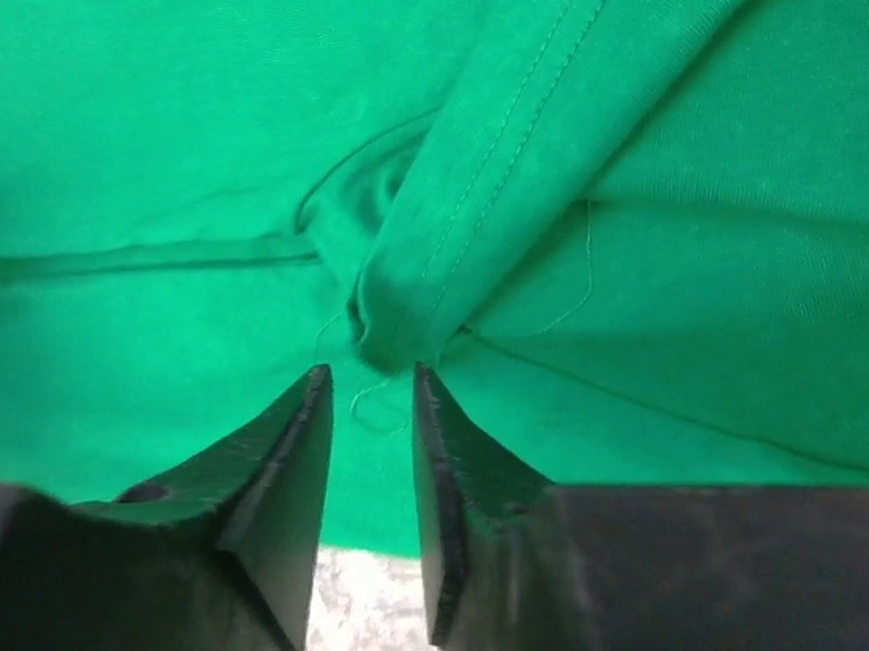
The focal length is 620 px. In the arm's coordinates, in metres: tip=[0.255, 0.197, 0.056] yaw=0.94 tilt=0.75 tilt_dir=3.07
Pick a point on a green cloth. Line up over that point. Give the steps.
Green cloth: at (566, 169)
Going straight down, the gripper lands at: (403, 361)
Gap right in the picture: about 0.038 m
Gap up in the picture: about 0.050 m
Picture right, in the arm's axes = (cos(yaw), sin(yaw)) = (cos(0.94), sin(0.94)) = (0.590, 0.808)
Picture up, in the arm's axes = (-sin(yaw), cos(yaw)) = (-0.808, 0.590)
Move = gap right * picture right + gap up * picture up = 0.038 * (0.590, 0.808) + 0.050 * (-0.808, 0.590) = (-0.018, 0.060) m
Target = tip + move = (0.255, 0.197) + (-0.018, 0.060) = (0.237, 0.257) m
Distance to move = sqrt((-0.018)^2 + 0.060^2) = 0.063 m
Already lined up (within 0.02 m)? 0.063 >= 0.02, so no
